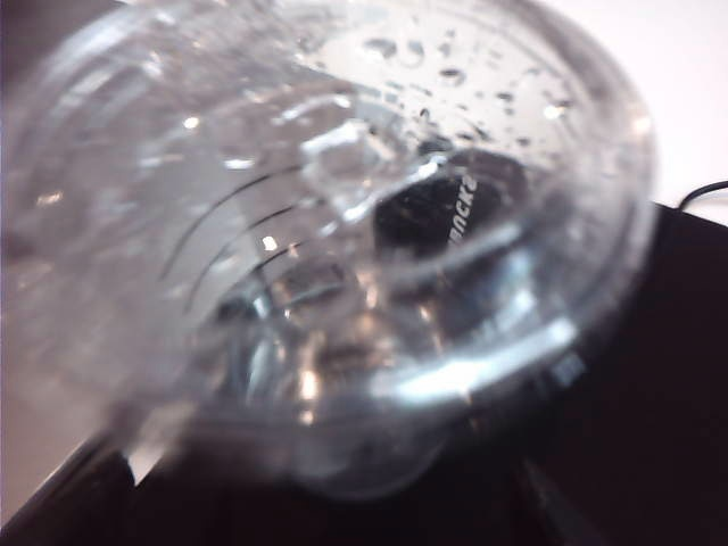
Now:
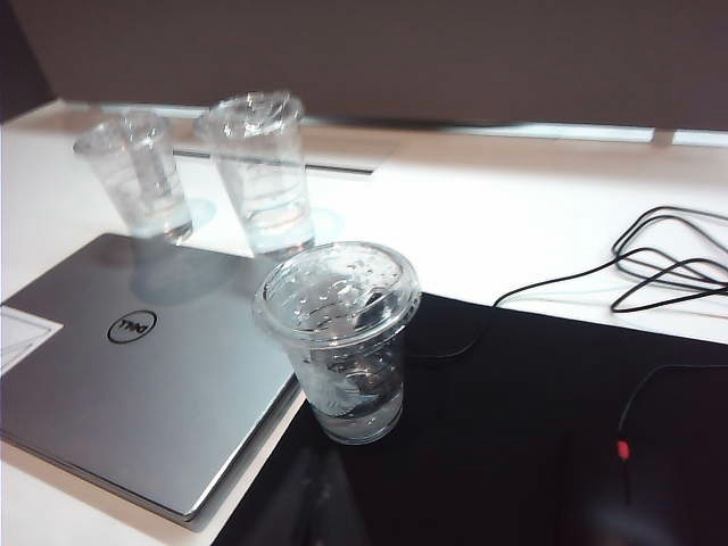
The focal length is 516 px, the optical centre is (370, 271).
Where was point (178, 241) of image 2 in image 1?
out of view
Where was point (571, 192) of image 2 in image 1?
out of view
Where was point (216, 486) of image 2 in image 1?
out of view
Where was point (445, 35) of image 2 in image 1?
out of view
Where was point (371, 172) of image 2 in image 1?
out of view
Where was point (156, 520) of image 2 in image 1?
out of view
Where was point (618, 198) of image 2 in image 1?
out of view
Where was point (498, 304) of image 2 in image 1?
[684, 205]
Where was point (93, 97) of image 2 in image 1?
out of view
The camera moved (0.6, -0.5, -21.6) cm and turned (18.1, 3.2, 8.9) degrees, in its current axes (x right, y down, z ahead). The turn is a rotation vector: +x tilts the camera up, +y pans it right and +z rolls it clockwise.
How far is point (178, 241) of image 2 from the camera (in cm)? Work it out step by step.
Same point in image 1: out of view, so can't triangulate
Depth ≈ 58.1 cm
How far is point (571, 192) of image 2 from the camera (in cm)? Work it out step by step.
Same point in image 1: out of view, so can't triangulate
Depth ≈ 56.5 cm
